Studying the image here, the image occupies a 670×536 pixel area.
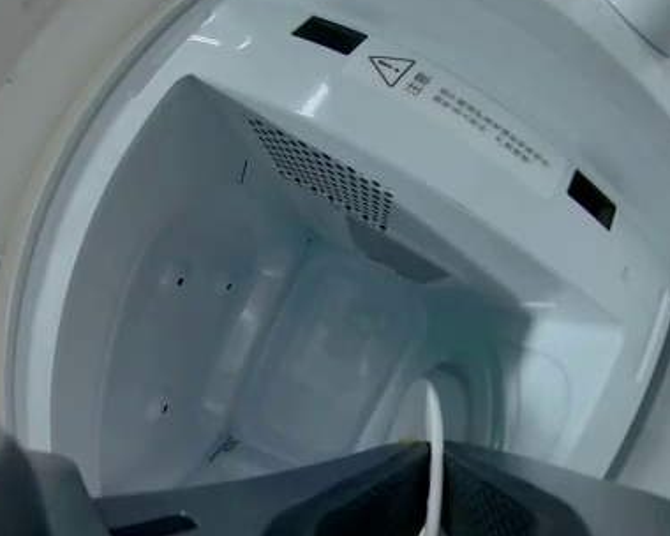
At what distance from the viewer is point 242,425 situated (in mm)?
323

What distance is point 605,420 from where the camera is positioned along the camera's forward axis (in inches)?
2.13

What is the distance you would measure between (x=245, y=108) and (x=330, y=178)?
43 millimetres

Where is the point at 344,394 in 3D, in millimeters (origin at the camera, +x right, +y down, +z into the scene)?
(6, 161, 325)

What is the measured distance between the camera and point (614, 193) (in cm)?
6.0

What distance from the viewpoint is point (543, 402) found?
8.2cm

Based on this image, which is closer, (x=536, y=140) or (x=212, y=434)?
(x=536, y=140)

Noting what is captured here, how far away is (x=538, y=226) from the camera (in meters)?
0.07

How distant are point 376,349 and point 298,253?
0.15m

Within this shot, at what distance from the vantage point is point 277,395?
1.084ft

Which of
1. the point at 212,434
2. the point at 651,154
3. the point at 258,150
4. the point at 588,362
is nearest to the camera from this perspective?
the point at 651,154

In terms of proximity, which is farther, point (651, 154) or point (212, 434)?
point (212, 434)

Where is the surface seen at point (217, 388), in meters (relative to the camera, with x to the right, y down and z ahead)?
(-0.136, 0.126, 0.286)

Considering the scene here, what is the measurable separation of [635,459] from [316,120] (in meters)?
0.18

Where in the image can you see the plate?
(436, 469)

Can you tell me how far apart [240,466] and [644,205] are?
0.42 metres

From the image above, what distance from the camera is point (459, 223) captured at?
80 millimetres

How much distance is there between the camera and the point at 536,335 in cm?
10.8
